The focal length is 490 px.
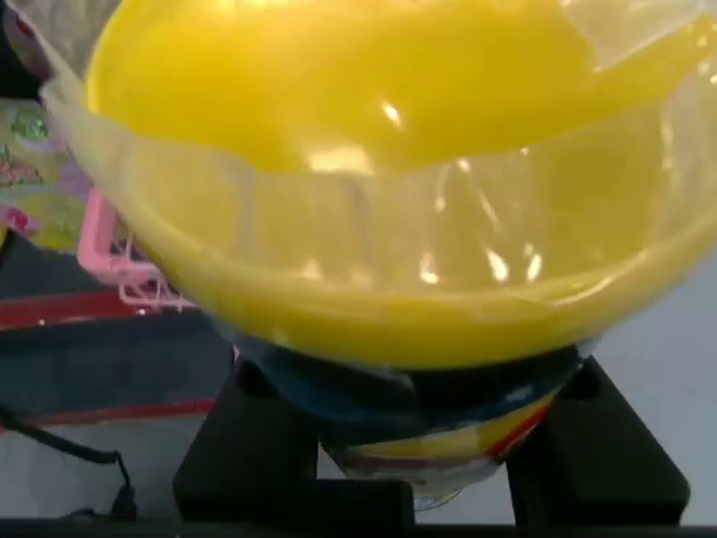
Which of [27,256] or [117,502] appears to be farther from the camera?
[117,502]

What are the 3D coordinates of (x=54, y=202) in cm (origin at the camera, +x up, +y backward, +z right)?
(7.5, -55.2, -34.5)

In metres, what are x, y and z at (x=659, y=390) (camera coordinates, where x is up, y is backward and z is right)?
(-0.284, -1.135, 0.699)

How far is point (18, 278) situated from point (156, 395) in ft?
1.360

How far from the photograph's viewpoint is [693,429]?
1104mm

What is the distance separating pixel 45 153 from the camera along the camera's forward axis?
49.5 cm

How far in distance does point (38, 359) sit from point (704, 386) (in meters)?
1.461

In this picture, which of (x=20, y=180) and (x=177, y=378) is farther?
(x=177, y=378)

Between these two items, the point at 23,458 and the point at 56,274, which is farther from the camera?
the point at 23,458

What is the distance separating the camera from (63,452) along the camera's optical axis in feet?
3.113

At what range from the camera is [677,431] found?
43.35 inches

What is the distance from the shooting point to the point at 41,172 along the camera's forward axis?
51.4 cm

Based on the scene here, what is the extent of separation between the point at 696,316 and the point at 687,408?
9.10 inches

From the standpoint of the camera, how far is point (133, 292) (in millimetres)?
436

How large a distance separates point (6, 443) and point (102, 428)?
0.615ft

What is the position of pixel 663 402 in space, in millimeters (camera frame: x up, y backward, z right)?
(-309, -1125, 704)

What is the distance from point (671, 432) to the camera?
3.603 feet

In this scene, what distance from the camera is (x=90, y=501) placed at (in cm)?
93.6

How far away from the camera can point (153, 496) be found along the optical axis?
948mm

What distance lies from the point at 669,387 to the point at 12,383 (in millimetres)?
1416

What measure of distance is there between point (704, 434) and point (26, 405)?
4.711 ft
